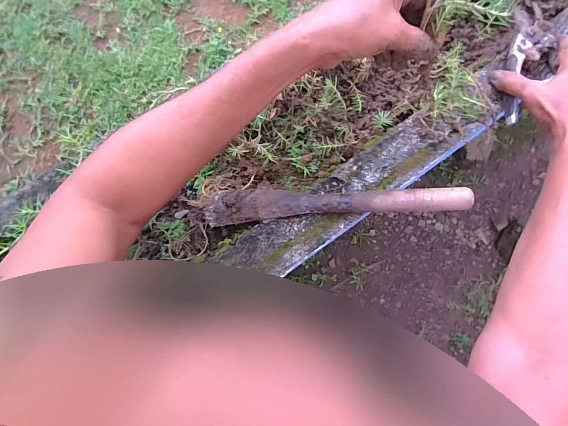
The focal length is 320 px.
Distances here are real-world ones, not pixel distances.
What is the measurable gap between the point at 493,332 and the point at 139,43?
4.477 feet

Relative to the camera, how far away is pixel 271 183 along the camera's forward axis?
432 millimetres

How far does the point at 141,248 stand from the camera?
0.400m

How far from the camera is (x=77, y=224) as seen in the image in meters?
0.251

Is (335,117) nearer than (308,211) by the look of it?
No

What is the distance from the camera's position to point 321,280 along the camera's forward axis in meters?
1.363

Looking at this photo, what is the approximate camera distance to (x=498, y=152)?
1.467 meters

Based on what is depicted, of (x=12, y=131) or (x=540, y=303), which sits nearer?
(x=540, y=303)

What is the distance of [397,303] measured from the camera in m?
1.376

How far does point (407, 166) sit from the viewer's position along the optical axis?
39.2 centimetres

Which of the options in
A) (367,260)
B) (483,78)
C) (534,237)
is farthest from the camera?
(367,260)

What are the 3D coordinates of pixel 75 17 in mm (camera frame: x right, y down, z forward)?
(-789, -742, 1225)

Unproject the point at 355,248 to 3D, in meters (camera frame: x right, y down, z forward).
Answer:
(0.313, 0.157, 1.411)

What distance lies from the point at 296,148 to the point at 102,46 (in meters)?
1.148

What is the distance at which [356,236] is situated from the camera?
4.667 ft

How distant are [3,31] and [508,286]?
169.3 centimetres

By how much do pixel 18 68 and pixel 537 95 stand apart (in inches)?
59.09

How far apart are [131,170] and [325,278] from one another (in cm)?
118.4

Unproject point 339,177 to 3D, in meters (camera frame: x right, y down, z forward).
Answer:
(0.065, -0.042, 0.383)

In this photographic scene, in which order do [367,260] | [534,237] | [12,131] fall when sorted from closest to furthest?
[534,237] → [12,131] → [367,260]

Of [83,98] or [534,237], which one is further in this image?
[83,98]

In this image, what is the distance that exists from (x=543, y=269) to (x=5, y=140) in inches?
56.67

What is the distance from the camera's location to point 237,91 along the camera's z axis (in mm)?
261
